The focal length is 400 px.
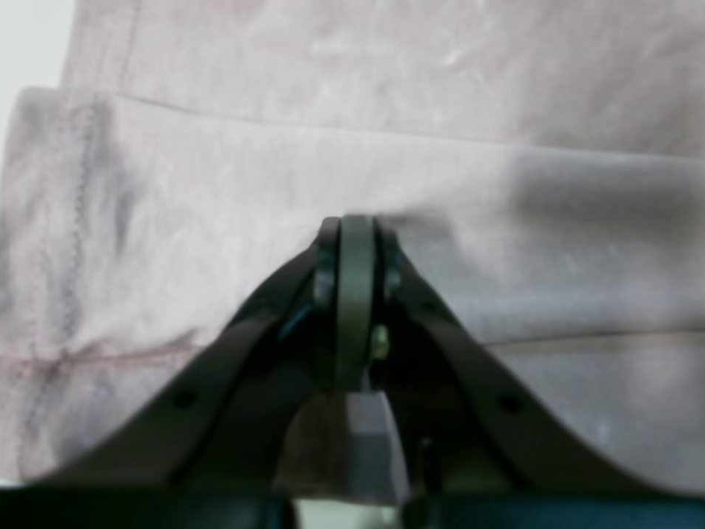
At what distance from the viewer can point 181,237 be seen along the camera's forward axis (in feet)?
0.458

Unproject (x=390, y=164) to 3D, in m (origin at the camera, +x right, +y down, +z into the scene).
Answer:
(0.013, -0.035, 0.142)

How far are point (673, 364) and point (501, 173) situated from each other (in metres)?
0.093

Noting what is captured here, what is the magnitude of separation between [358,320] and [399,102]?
0.094 metres

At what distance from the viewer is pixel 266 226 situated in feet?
0.467

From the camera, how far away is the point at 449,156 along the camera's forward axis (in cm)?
14.1

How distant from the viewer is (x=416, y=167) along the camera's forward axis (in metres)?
0.141

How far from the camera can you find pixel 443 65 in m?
0.149

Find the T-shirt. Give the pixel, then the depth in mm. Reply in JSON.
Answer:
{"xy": [539, 220], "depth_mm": 144}

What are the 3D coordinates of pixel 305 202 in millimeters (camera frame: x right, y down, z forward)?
(-17, -22, 143)

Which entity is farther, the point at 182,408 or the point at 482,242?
the point at 482,242

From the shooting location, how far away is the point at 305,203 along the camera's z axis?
143 millimetres

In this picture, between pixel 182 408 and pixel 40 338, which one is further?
pixel 40 338

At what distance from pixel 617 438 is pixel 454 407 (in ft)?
0.375

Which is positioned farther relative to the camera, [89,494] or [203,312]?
[203,312]

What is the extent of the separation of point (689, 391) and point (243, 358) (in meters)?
0.160

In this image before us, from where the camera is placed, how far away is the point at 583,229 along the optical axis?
0.144 meters

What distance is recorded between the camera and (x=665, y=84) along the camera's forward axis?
15.1 centimetres
